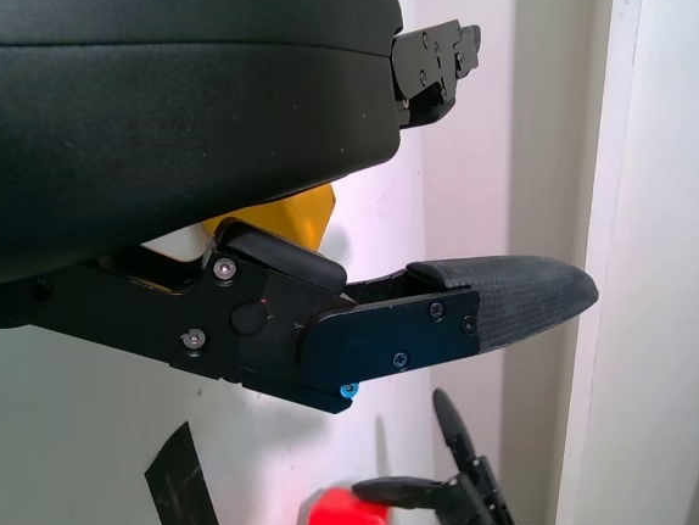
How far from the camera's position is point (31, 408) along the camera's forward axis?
0.137 meters

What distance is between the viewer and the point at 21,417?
0.134 metres

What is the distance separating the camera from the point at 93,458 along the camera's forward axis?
0.512 ft

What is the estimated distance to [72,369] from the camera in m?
0.148

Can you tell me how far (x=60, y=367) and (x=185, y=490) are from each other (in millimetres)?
86

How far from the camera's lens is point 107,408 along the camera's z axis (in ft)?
0.526

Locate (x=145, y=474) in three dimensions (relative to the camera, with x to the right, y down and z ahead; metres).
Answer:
(-0.076, 0.079, 0.178)

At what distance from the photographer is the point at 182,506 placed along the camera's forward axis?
19.8cm

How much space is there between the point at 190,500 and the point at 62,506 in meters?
0.065

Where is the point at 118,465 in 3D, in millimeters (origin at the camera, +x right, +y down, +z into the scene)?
(-80, 71, 166)

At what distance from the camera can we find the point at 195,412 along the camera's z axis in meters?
0.202

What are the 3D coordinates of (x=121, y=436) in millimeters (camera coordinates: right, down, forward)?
(-79, 61, 166)

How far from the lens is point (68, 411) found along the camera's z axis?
0.147 metres

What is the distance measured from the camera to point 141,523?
177mm
